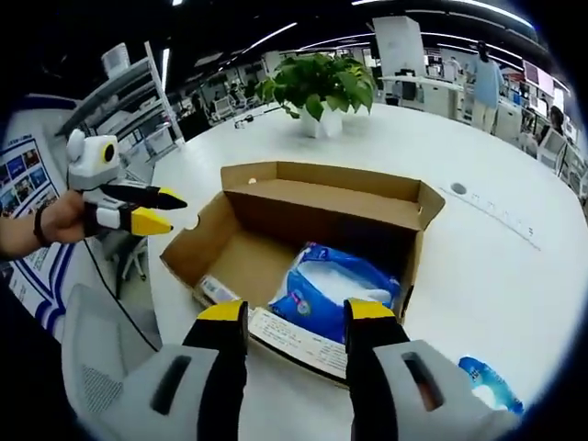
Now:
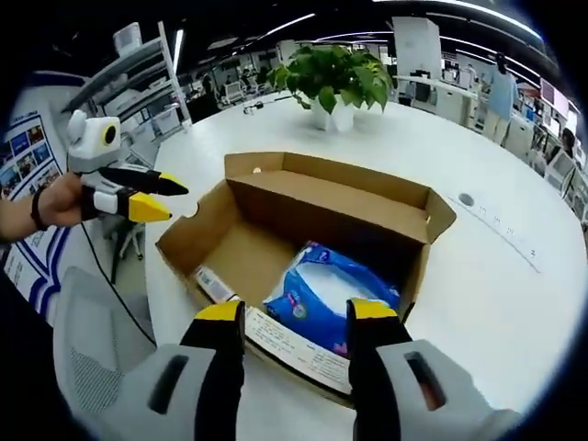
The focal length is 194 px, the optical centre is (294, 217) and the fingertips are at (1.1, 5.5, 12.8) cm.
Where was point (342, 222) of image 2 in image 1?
[337, 221]
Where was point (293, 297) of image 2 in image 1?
[297, 295]
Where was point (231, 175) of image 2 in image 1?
[228, 187]
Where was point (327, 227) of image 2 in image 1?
[323, 227]
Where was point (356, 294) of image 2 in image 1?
[356, 288]
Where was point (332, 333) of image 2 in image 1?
[336, 326]
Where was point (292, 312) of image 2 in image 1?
[297, 309]
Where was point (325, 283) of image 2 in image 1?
[327, 279]
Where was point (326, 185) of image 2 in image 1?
[320, 188]
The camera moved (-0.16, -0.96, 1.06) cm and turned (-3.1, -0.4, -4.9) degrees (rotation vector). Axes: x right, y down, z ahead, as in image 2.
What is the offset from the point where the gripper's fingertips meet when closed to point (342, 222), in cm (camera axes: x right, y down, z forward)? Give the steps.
Match in image 1: (337, 221)
Lens distortion: small
Corrected for the turn = (337, 221) rotated by (3.1, 0.4, 4.9) degrees = (338, 214)
Shift in y = 214 - 222 = -8 px, too small to triangulate
Depth by eye ≈ 20.1 cm
Right of the camera = (x - centre x) × depth / focal length = (342 - 294) × 20.1 / 194 = 5.0 cm
Down from the camera = (y - centre y) × depth / focal length = (222 - 217) × 20.1 / 194 = 0.5 cm
Offset = (right, down, depth) - fingertips = (5.0, 0.5, 20.1) - (1.1, 5.5, 12.8) = (3.9, -5.0, 7.3) cm
Between the fingers? no
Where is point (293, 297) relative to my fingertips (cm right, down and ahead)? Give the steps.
Match in image 1: (297, 295)
Lens distortion: small
Corrected for the turn = (297, 295) rotated by (3.1, 0.4, 4.9) degrees = (292, 283)
Shift in y = 283 - 297 = -14 px
Pixels from centre = 283 - 217 = 66 px
Depth = (focal length × move down - pixels from centre × move ahead) / shift = (194 × (-0.96) - 66 × 1.06) / (-14) = (-186.24 - 69.96) / (-14) = -256.2 / (-14) = 18.3 cm
Right of the camera ≈ -0.1 cm
Down from the camera ≈ 7.9 cm
Offset = (right, down, depth) - fingertips = (-0.1, 7.9, 18.3) - (1.1, 5.5, 12.8) = (-1.2, 2.4, 5.5) cm
Between the fingers? no
